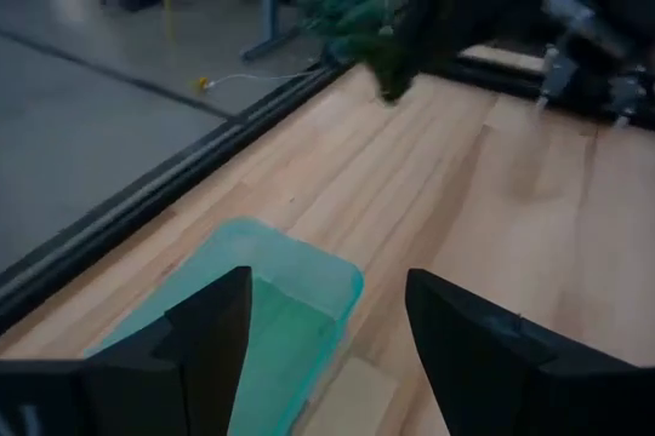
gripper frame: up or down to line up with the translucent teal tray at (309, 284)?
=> down
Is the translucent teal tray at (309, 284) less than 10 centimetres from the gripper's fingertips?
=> no
